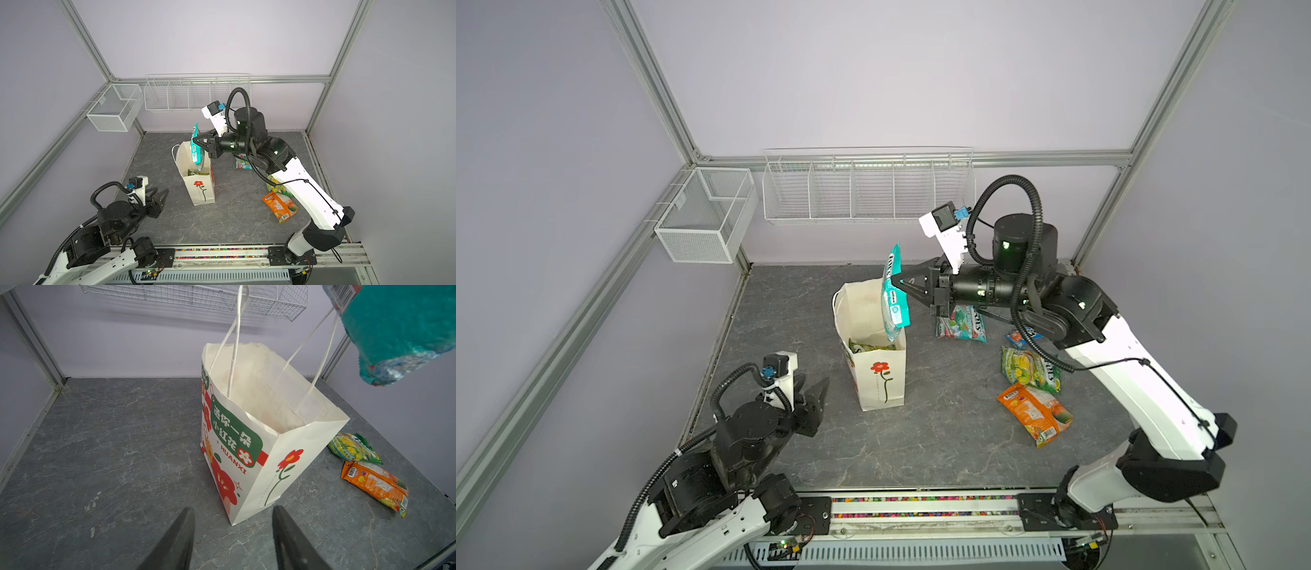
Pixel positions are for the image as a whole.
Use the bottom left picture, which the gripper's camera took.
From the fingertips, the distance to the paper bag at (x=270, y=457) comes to 10.0 centimetres.
